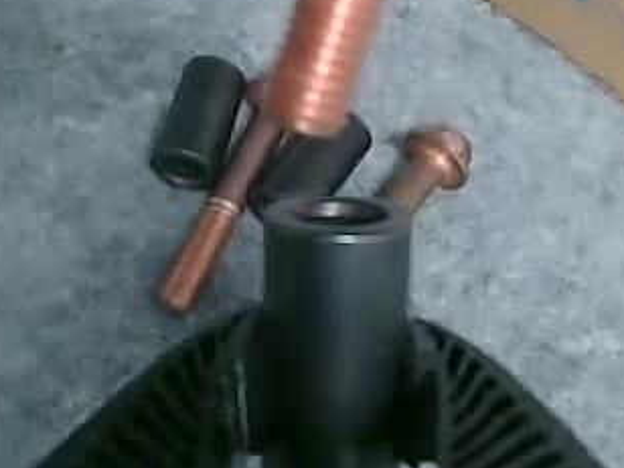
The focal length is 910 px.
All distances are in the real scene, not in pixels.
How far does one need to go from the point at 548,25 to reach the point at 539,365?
4.43 inches

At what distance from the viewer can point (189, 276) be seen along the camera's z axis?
0.23m

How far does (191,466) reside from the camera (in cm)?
9.7

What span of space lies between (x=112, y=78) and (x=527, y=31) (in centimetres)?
13.0

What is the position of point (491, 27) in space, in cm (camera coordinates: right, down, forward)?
(5.8, -6.6, 28.7)

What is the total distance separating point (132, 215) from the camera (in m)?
0.24

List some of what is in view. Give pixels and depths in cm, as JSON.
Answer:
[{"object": "sleeve", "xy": [333, 268], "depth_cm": 11.7}]

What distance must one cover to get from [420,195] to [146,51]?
9.4 centimetres

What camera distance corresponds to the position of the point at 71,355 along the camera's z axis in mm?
220

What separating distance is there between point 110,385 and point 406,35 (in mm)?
139

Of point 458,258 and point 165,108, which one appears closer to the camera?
point 458,258

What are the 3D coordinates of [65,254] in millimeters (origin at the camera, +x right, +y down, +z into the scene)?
(-61, 5, 234)

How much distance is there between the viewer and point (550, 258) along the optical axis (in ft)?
0.79

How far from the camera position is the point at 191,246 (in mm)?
231

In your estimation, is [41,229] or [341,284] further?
[41,229]

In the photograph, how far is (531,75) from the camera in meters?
0.28

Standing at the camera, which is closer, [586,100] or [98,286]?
[98,286]

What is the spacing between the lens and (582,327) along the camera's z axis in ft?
0.76
